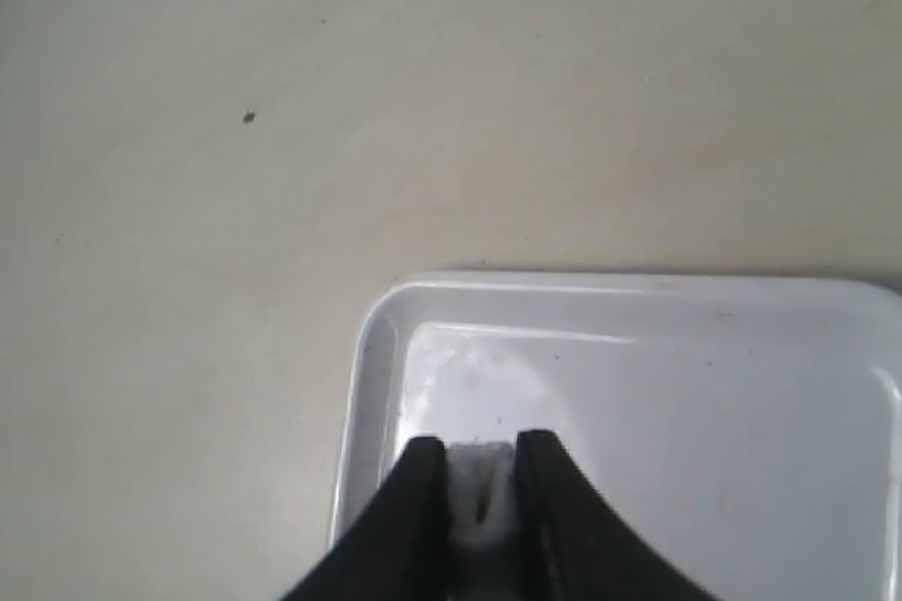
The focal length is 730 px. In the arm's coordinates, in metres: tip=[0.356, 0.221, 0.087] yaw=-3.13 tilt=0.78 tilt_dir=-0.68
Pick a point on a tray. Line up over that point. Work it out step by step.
Tray: at (761, 419)
Going straight down, the gripper lands at: (702, 450)
Error right in the picture ≈ 0.015 m
Error up in the picture ≈ 0.009 m
Picture right, in the arm's axes = (cos(yaw), sin(yaw)) = (cos(-3.13), sin(-3.13)) = (-1.000, -0.012)
Picture up, in the arm's axes = (-sin(yaw), cos(yaw)) = (0.012, -1.000)
Move = error right * picture right + error up * picture up = 0.015 * (-1.000, -0.012) + 0.009 * (0.012, -1.000) = (-0.015, -0.009) m
Goal = tip + move = (0.356, 0.221) + (-0.015, -0.009) = (0.341, 0.212) m
Length of the move = sqrt((-0.015)^2 + (-0.009)^2) = 0.017 m
Already lined up (within 0.02 m)? 0.017 < 0.02, so yes
